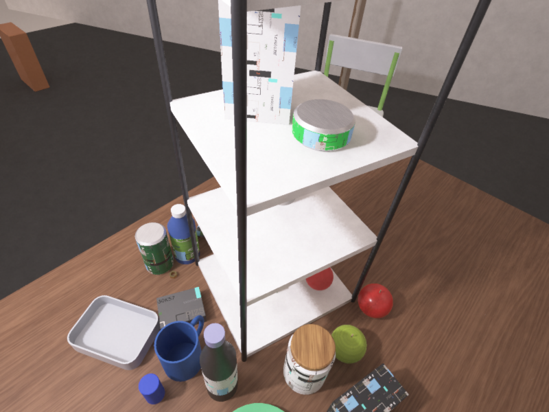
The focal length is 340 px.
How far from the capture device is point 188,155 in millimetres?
2502

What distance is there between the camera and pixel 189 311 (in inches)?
28.89

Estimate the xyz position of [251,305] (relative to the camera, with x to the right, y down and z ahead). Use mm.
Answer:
(-51, 223, 767)

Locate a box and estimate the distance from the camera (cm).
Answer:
[180, 307], 73.9 cm

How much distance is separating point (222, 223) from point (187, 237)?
0.17 meters

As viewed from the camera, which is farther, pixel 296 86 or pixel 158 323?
pixel 158 323

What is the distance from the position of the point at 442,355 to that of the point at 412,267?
221 millimetres

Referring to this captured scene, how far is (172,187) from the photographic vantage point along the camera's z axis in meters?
2.26

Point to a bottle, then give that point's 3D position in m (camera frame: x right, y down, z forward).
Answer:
(181, 235), at (-0.208, 0.067, 0.770)

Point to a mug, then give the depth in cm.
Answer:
[178,347], 70.4 cm

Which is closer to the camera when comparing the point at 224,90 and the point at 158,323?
the point at 224,90

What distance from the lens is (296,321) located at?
2.451 feet

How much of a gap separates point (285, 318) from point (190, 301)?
211 millimetres

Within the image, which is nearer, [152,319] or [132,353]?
[132,353]

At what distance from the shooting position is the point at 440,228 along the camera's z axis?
0.98 meters

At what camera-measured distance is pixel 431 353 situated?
73.1 centimetres

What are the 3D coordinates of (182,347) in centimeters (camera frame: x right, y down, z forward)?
(-18.8, 29.0, 70.5)

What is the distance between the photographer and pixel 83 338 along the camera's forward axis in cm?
70.8

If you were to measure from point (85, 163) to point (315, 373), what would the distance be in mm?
2340

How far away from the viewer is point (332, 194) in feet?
2.37
